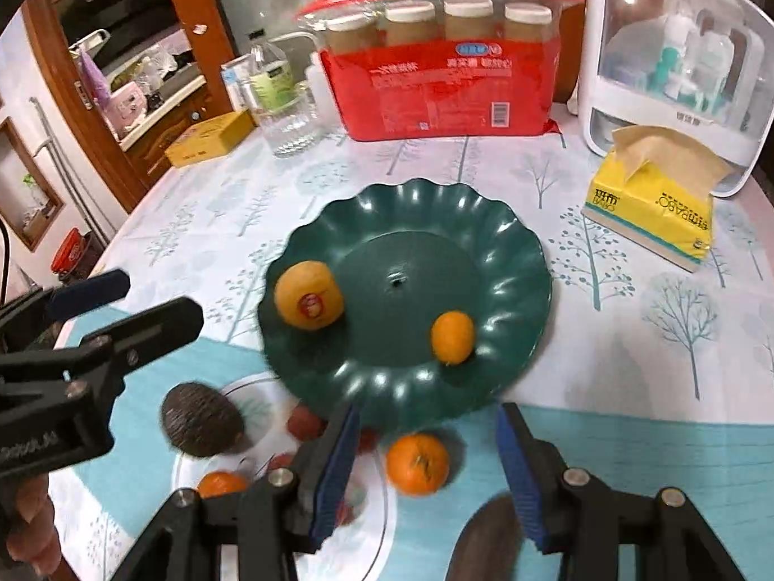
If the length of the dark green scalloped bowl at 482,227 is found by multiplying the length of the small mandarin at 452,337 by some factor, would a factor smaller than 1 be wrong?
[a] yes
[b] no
[a] yes
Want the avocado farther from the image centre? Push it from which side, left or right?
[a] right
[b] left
[a] right
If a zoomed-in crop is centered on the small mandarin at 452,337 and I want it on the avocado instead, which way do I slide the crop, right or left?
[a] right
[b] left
[b] left
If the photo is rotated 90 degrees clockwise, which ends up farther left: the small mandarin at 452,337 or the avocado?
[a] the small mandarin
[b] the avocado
[b] the avocado
